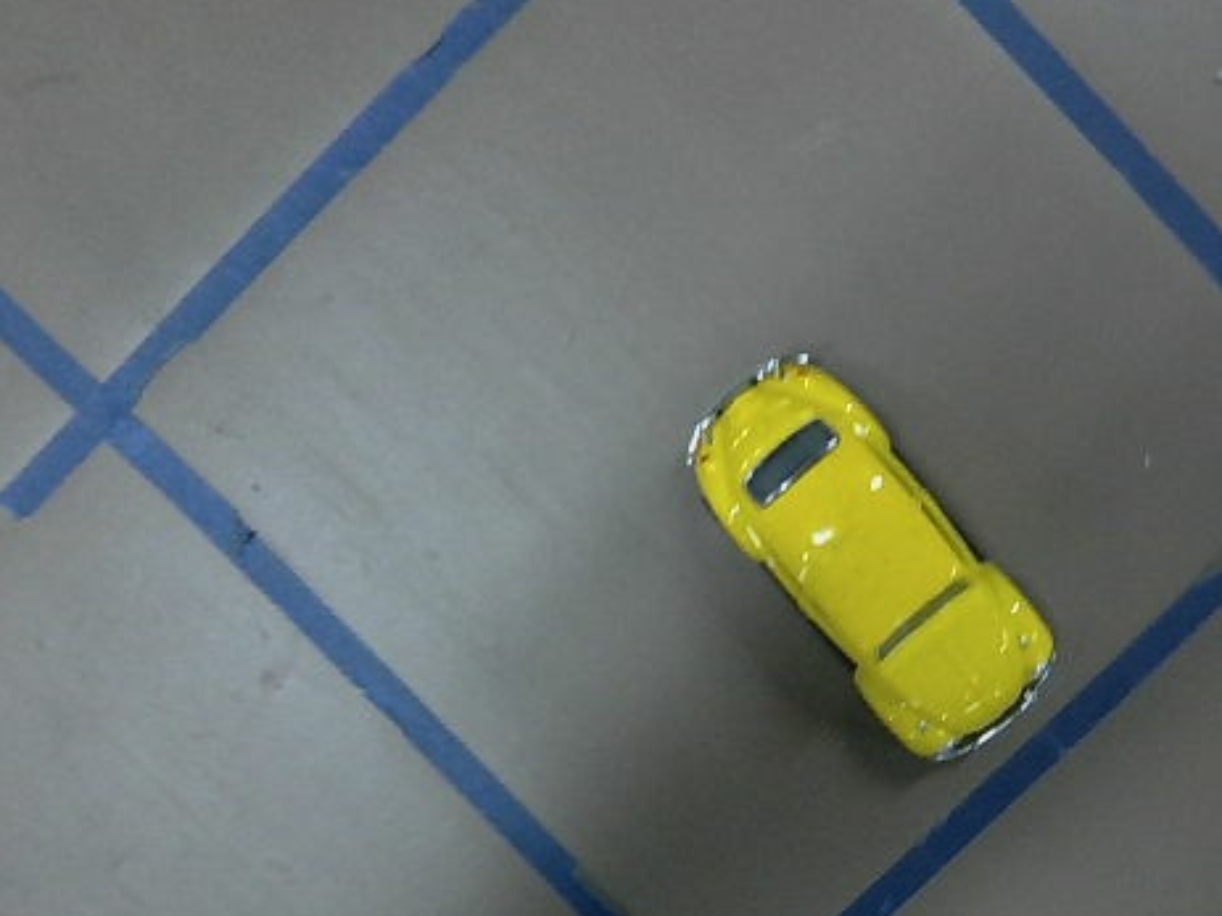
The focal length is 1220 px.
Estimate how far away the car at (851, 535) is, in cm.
32.2
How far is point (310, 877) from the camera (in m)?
0.340
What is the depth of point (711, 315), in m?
0.328
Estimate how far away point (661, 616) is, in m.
0.335
